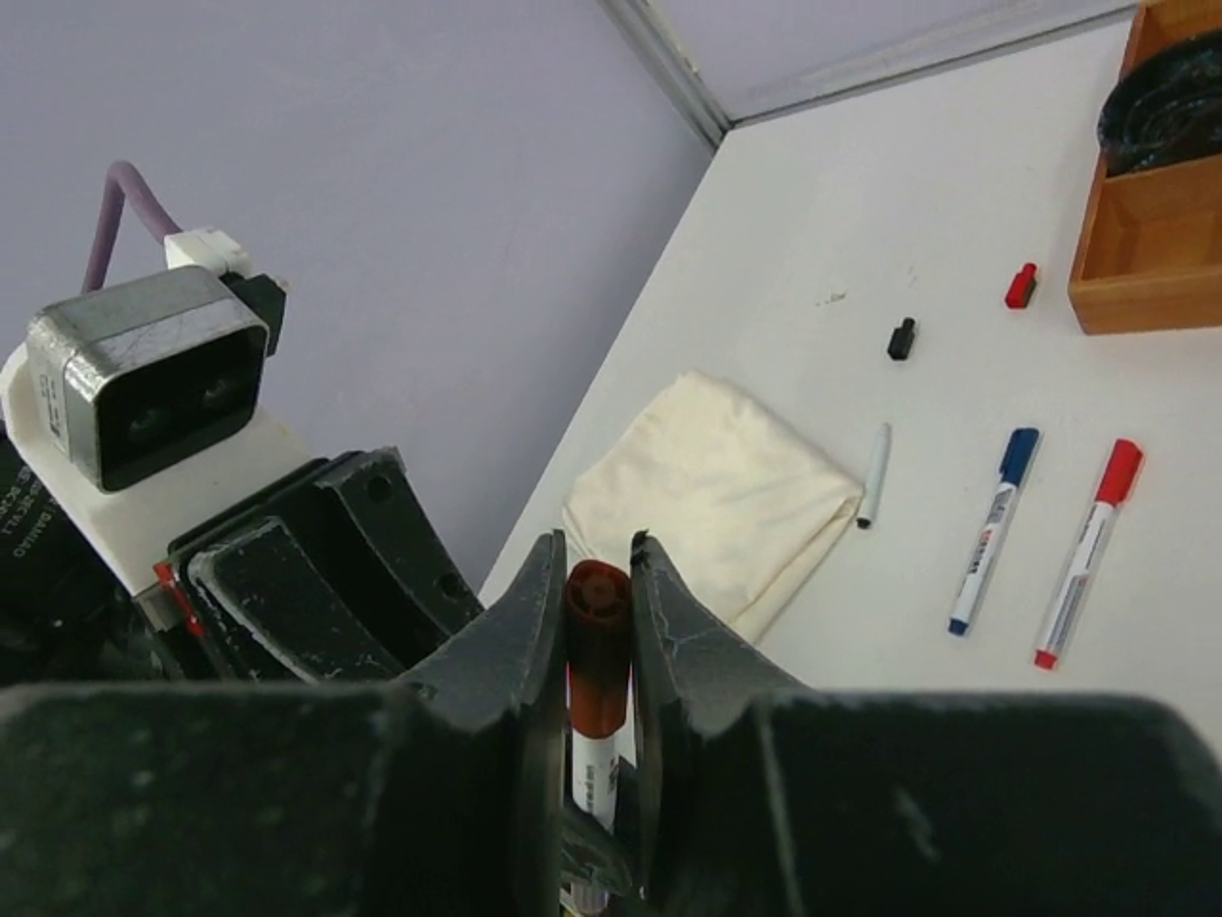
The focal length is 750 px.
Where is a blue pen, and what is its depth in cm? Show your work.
Pixel: (1020, 449)
Endpoints: (954, 634), (1028, 427)
Apparent size = √((1028 - 954)² + (634 - 427)²) = 220 px
Actual size ≈ 13.9 cm
Depth = focal length · actual size / apparent size = 750 · 13.9 / 220 = 47.4 cm
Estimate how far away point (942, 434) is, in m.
0.511
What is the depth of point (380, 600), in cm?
19.7
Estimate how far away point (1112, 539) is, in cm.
40.9
